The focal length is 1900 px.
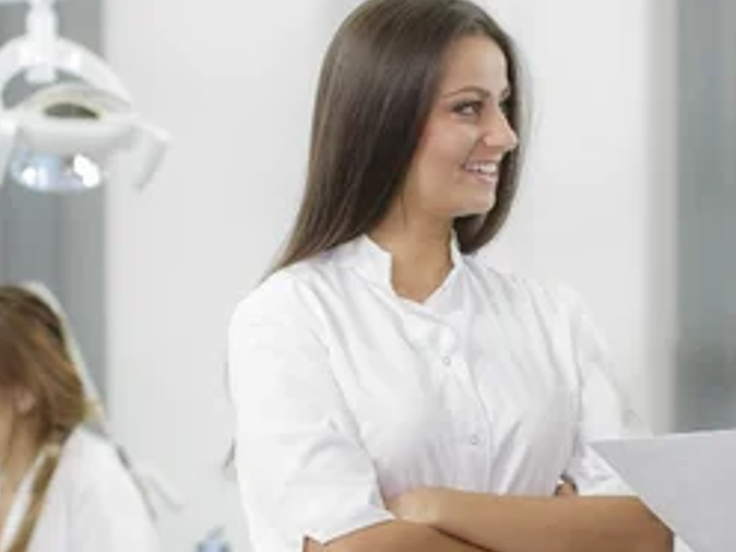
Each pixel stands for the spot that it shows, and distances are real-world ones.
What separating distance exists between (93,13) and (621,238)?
4.15 feet

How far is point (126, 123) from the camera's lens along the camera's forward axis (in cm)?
275

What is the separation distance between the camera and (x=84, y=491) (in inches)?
100

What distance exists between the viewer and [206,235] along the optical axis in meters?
3.96

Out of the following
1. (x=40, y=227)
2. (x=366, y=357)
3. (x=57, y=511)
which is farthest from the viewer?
(x=40, y=227)

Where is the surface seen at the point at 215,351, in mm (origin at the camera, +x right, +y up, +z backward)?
(-317, -158, -3966)

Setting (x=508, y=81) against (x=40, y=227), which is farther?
(x=40, y=227)

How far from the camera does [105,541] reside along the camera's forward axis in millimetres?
2517

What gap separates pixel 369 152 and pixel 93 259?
7.64 ft

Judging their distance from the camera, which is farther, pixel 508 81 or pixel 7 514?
pixel 7 514

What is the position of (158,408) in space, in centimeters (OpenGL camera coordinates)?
(-43, -27, -393)

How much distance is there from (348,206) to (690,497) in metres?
0.41

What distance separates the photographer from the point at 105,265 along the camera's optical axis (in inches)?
152

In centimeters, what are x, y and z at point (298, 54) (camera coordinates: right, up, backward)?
(-14, 46, -402)

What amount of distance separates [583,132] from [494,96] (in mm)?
2630

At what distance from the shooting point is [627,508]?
1561mm

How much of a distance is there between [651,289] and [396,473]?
9.16ft

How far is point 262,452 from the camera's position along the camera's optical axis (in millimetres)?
1531

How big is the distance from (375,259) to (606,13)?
273cm

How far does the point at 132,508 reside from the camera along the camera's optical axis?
2.56 metres

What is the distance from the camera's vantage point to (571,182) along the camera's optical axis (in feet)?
13.8

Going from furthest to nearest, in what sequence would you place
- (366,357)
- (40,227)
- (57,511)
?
(40,227) → (57,511) → (366,357)

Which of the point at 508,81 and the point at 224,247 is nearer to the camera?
the point at 508,81
